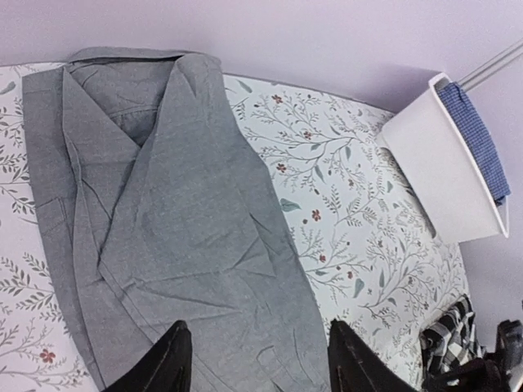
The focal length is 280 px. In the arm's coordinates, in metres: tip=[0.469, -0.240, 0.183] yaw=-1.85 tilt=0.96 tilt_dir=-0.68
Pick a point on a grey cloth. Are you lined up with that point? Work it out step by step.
Grey cloth: pixel (180, 213)
Going straight down, the gripper lands at: (165, 313)
Offset right in the image ≈ 0.004 m
Offset up in the image ≈ 0.099 m
Image right, in the arm's axes = (cos(yaw), sin(yaw)) = (cos(-1.85), sin(-1.85)) = (-0.276, -0.961)
Image up, in the arm's axes = (-sin(yaw), cos(yaw)) = (0.961, -0.276)
Move = offset right · image right + offset up · image up = 0.004 · (-0.276, -0.961) + 0.099 · (0.961, -0.276) = (0.094, -0.031) m
Goal = tip + move = (0.469, -0.240) + (0.094, -0.031) = (0.563, -0.271) m
Distance to move = √(0.094² + (-0.031)²) = 0.099 m
Lined up (within 0.02 m)? 0.099 ≥ 0.02, so no
